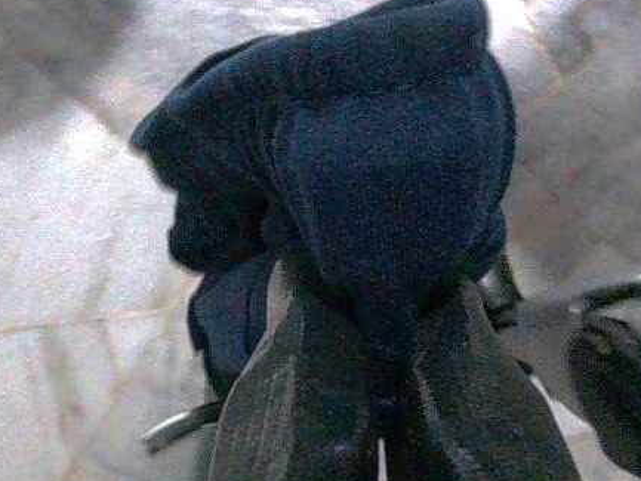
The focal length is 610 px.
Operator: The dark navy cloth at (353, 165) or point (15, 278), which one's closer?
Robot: dark navy cloth at (353, 165)
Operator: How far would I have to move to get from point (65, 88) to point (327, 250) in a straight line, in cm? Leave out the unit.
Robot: 57.7
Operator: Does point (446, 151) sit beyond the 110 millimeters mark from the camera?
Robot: No
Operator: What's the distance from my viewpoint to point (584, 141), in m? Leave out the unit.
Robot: 0.605
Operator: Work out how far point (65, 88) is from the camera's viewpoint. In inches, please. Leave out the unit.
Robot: 22.6
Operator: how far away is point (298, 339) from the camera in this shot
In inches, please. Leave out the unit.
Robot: 2.6
